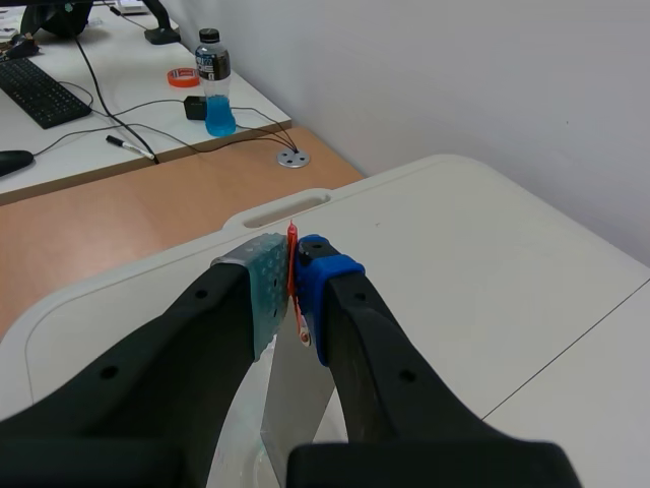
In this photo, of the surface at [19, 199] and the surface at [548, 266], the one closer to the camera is the surface at [548, 266].
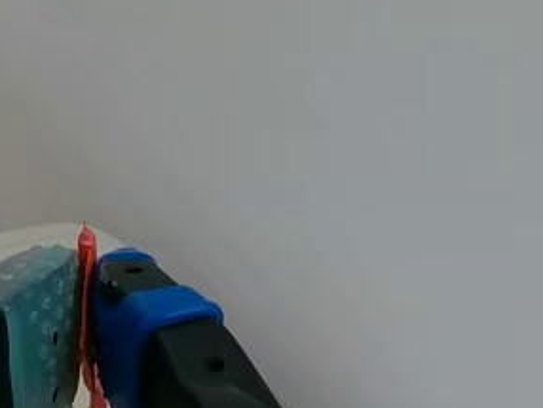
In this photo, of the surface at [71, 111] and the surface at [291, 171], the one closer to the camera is the surface at [291, 171].
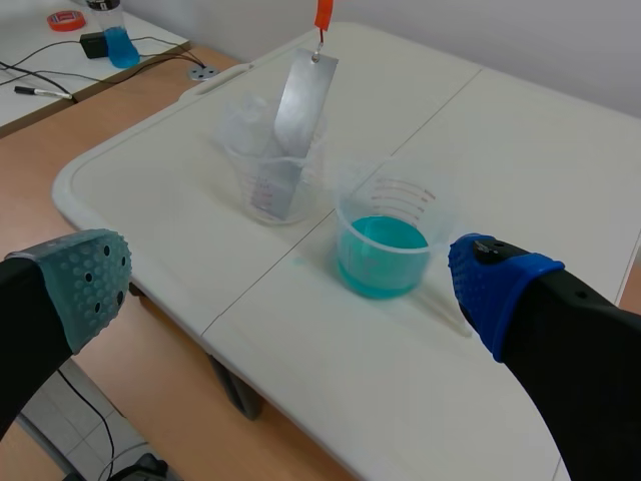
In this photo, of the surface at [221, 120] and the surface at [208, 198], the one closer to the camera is the surface at [208, 198].
